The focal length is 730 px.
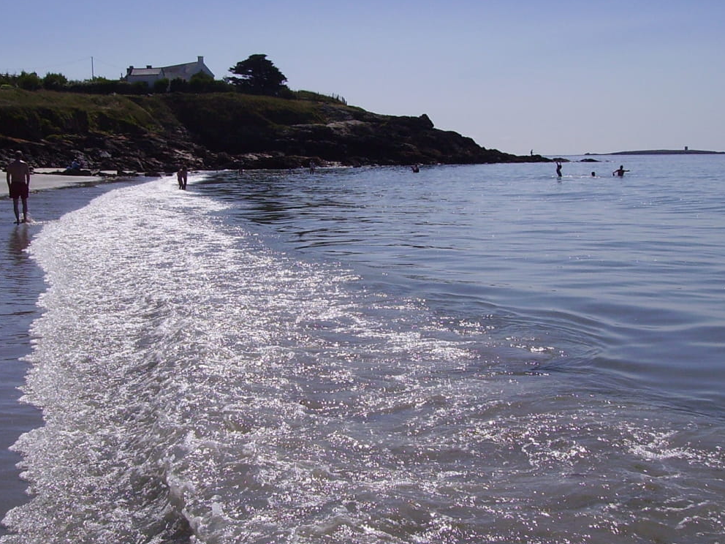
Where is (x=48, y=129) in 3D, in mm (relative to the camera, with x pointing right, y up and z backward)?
(-28311, 12884, -65917)

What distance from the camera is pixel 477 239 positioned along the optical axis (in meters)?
15.6

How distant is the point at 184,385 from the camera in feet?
16.1

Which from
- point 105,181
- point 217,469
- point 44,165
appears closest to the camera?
point 217,469

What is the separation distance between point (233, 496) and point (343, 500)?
513 mm

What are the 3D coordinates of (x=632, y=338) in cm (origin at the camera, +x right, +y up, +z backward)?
(253, -62, -683)

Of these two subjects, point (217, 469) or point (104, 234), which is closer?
point (217, 469)

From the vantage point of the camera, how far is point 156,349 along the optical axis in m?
5.86

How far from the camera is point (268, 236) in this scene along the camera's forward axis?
51.4 feet

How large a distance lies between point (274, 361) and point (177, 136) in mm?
78221

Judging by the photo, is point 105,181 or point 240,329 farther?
point 105,181

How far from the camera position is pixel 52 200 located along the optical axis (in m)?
26.1

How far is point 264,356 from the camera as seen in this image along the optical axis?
576 cm

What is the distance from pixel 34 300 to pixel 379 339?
409 centimetres

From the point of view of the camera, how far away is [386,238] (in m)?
16.0

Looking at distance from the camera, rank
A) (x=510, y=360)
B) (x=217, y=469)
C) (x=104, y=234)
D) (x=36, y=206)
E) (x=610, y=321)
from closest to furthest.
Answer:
1. (x=217, y=469)
2. (x=510, y=360)
3. (x=610, y=321)
4. (x=104, y=234)
5. (x=36, y=206)

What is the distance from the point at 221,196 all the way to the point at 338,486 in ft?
97.3

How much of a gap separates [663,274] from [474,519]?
27.6 ft

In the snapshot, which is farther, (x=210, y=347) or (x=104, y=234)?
(x=104, y=234)

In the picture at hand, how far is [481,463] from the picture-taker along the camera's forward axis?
12.5ft

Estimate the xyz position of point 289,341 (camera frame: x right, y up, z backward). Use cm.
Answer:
(-63, -60, -625)

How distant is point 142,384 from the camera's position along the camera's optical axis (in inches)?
197

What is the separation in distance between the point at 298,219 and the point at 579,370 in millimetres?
15596
